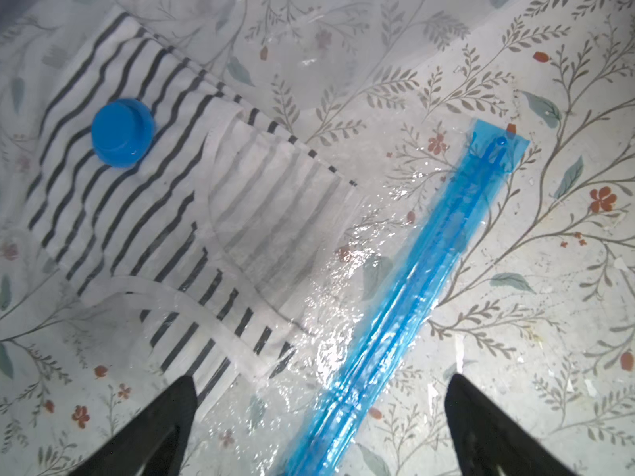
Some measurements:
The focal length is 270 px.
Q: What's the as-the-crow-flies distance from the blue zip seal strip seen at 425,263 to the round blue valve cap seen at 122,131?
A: about 244 mm
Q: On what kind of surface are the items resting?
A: The items are resting on a pale surface decorated with a pattern of flowers, leaves and vines.
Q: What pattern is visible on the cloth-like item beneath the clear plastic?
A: Dark stripes on white
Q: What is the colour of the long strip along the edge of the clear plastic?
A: Bright blue
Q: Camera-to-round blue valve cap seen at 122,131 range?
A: about 206 mm
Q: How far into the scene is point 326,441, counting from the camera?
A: about 188 mm
